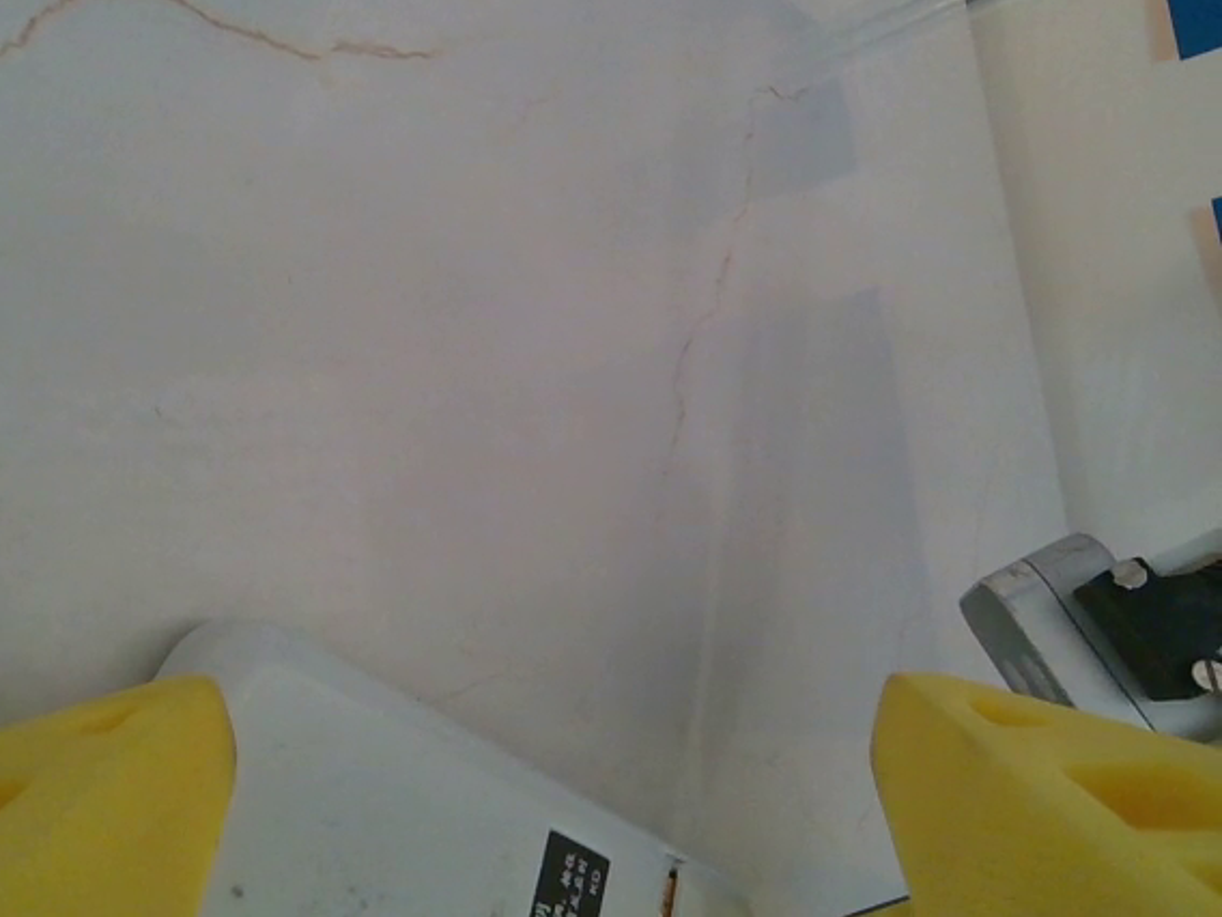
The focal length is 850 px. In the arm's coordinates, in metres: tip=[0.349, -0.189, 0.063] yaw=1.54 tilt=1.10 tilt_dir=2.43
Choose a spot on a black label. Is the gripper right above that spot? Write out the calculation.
Black label: pixel (573, 872)
Spot straight below the gripper: (358, 712)
Error right in the picture ~ 0.044 m
Error up in the picture ~ -0.026 m
Picture right, in the arm's axes = (cos(yaw), sin(yaw)) = (cos(1.54), sin(1.54)) = (0.031, 1.000)
Picture up, in the arm's axes = (-sin(yaw), cos(yaw)) = (-1.000, 0.031)
Move = error right * picture right + error up * picture up = 0.044 * (0.031, 1.000) + (-0.026) * (-1.000, 0.031) = (0.027, 0.043) m
Target = tip + move = (0.349, -0.189) + (0.027, 0.043) = (0.376, -0.146) m
Length of the move = sqrt(0.027**2 + 0.043**2) = 0.051 m
Lined up (within 0.02 m)? 0.051 >= 0.02, so no
